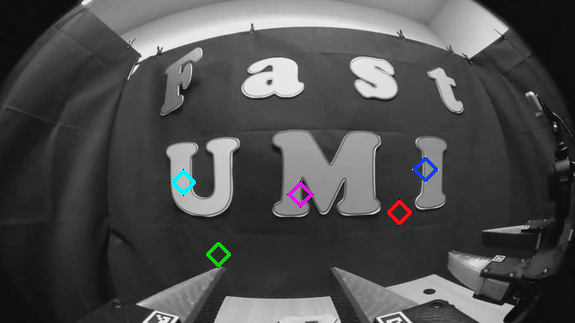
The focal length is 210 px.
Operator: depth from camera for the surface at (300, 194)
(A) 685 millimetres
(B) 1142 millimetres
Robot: A
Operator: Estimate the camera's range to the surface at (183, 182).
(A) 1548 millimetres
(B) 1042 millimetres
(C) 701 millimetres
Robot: C
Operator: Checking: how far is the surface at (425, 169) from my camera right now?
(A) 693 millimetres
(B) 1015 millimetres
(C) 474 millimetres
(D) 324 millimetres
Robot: A
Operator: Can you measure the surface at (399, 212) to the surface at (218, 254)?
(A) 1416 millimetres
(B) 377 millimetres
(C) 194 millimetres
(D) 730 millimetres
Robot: D
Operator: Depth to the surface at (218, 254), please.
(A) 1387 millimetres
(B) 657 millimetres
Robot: B
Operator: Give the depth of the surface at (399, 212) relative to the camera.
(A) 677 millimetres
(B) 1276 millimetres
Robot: A
